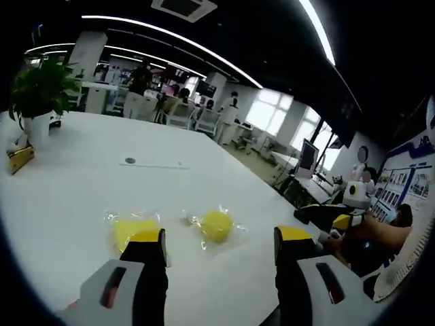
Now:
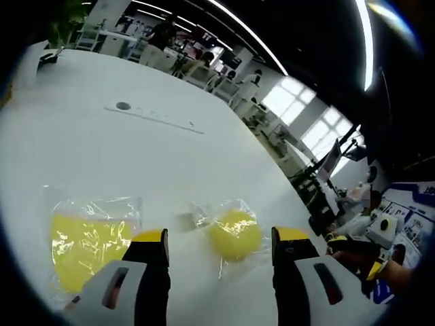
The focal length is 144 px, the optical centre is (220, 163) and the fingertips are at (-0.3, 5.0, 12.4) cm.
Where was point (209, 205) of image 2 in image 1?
[198, 211]
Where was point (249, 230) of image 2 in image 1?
[224, 221]
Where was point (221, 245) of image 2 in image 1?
[207, 231]
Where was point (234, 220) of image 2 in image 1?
[213, 216]
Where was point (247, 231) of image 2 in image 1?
[223, 221]
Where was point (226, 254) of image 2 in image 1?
[212, 237]
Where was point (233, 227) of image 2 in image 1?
[213, 220]
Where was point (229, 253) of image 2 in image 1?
[214, 238]
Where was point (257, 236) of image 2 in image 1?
[231, 224]
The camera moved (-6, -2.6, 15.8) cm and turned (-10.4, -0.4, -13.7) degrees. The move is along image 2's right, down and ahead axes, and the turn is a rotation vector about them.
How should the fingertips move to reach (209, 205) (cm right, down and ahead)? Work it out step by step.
Match in image 1: (198, 211)
Lens distortion: too large to triangulate
Depth: about 24.5 cm
Right of the camera: about -2.0 cm
Down from the camera: about 7.4 cm
Offset = (right, down, depth) - fingertips = (-2.0, 7.4, 24.5) - (-0.3, 5.0, 12.4) = (-1.7, 2.4, 12.1) cm
Between the fingers? no
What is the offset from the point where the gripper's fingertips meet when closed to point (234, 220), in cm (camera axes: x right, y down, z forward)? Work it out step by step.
Match in image 1: (213, 216)
Lens distortion: small
With the camera's turn undone = (213, 216) rotated by (10.4, 0.4, 13.7) degrees = (206, 185)
Disparity in y = 185 - 220 = -35 px
Pixels from centre = 185 - 163 = 22 px
Depth = (focal length * move down - pixels from centre * move ahead) / disparity = (144 * (-2.6) - 22 * 15.8) / (-35) = (-374.4 - 347.6) / (-35) = -722 / (-35) = 20.6 cm
Right of the camera: about 2.2 cm
Down from the camera: about 8.7 cm
Offset = (right, down, depth) - fingertips = (2.2, 8.7, 20.6) - (-0.3, 5.0, 12.4) = (2.5, 3.7, 8.2) cm
Between the fingers? no
